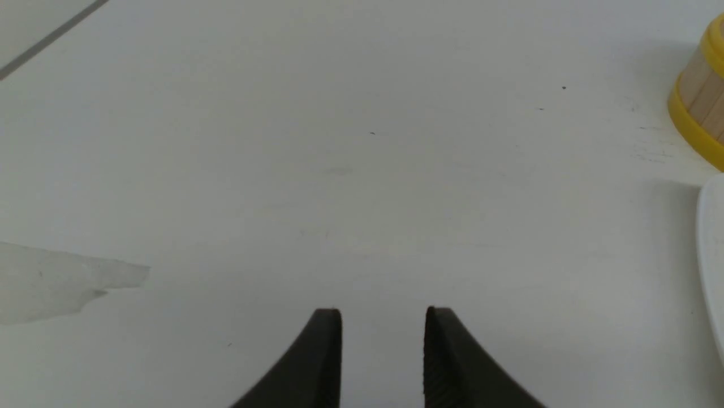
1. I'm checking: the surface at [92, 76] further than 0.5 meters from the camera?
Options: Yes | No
No
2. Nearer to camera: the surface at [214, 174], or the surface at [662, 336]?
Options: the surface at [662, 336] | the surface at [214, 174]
the surface at [662, 336]
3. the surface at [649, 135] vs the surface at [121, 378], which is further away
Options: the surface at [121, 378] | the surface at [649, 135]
the surface at [649, 135]
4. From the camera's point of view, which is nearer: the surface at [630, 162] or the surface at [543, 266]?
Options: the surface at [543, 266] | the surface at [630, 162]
the surface at [543, 266]
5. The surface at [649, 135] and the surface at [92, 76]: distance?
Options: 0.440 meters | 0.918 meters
0.440 meters
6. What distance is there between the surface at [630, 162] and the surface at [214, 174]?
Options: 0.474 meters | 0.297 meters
0.297 meters
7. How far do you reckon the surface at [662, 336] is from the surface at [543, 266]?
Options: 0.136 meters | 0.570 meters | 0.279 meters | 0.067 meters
0.067 meters
